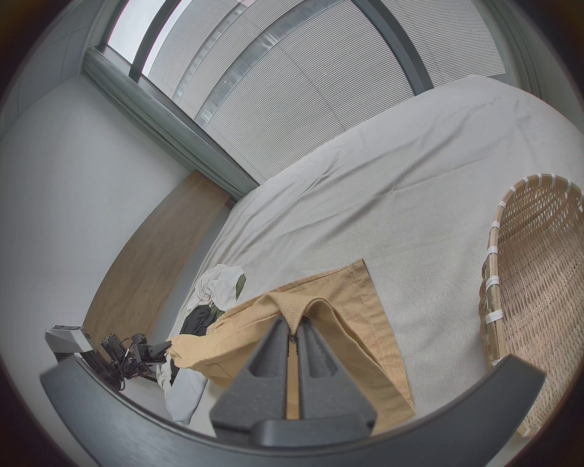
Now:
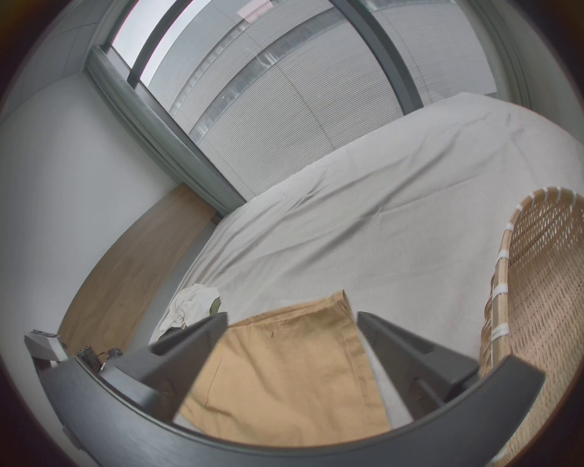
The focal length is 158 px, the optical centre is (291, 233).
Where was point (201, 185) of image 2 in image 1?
[214, 170]
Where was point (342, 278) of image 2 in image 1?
[360, 249]
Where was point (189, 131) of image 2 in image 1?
[194, 118]
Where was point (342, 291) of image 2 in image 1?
[361, 259]
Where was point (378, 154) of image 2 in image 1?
[390, 135]
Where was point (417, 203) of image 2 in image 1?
[426, 182]
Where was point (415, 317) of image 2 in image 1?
[424, 280]
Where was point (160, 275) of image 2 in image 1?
[180, 260]
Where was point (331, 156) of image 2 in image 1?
[343, 136]
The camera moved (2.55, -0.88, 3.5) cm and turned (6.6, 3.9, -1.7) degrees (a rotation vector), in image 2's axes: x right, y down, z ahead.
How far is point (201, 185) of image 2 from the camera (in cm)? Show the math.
Match in image 1: (214, 170)
Lens distortion: too large to triangulate
Depth ≈ 110.5 cm
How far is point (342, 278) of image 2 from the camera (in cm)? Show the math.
Match in image 1: (360, 249)
Lens distortion: small
Corrected for the turn = (360, 249) rotated by (-6.6, -3.9, 1.7) degrees = (348, 269)
Disparity in y = 269 - 278 = -9 px, too small to triangulate
Depth ≈ 24.7 cm
